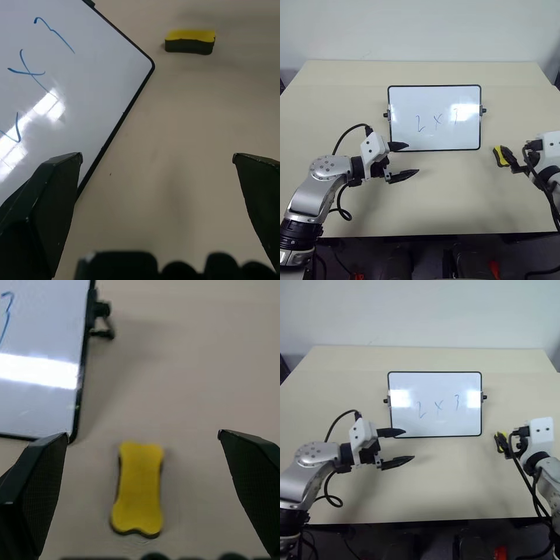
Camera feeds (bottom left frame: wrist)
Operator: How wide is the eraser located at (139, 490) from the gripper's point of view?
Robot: 3.2cm
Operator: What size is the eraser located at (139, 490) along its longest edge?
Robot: 6.8cm
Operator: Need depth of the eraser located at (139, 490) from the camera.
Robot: 17.2cm
